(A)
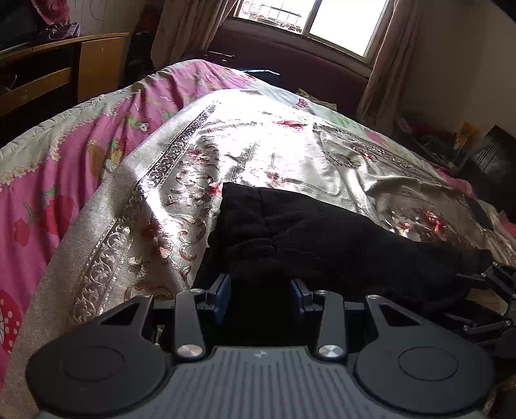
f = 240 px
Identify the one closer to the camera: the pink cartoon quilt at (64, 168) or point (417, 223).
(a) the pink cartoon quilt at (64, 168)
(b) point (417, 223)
a
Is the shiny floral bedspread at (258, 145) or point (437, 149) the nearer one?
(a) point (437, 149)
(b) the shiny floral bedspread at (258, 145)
b
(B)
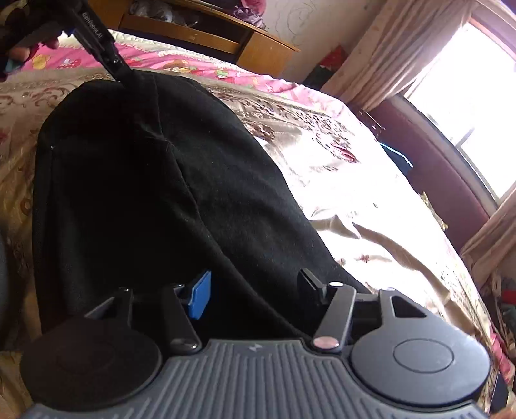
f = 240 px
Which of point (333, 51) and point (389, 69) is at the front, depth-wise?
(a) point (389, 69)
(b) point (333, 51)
a
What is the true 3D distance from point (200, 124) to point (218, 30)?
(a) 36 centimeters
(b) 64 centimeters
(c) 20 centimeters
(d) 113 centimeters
d
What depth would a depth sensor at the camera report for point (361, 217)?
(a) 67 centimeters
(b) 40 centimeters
b
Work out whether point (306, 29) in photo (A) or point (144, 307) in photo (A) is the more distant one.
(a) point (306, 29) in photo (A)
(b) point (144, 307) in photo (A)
a
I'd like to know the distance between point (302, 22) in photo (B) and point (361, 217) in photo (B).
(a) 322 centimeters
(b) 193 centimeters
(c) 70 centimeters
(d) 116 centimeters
b
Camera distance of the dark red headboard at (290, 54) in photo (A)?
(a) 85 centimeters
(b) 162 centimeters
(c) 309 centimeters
b
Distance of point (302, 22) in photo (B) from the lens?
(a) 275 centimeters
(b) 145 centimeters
b
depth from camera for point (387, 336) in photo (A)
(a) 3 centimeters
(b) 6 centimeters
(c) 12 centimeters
b
